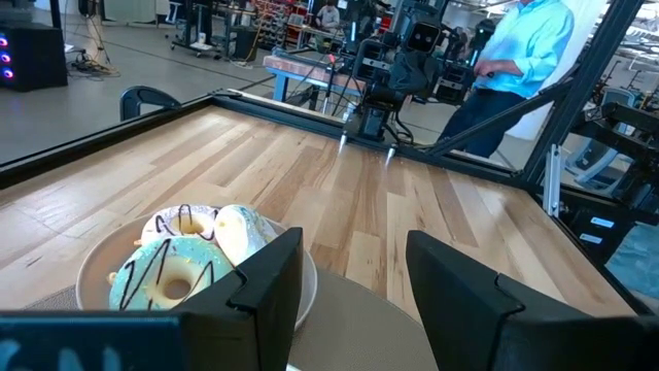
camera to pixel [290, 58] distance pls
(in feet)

approx. 6.3 ft

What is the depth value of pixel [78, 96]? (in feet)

approx. 10.6 ft

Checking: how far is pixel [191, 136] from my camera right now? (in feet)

approx. 1.9 ft

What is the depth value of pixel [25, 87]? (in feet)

approx. 9.9 ft

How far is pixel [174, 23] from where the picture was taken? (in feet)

approx. 17.4 ft

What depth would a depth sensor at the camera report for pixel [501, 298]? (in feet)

approx. 0.2 ft

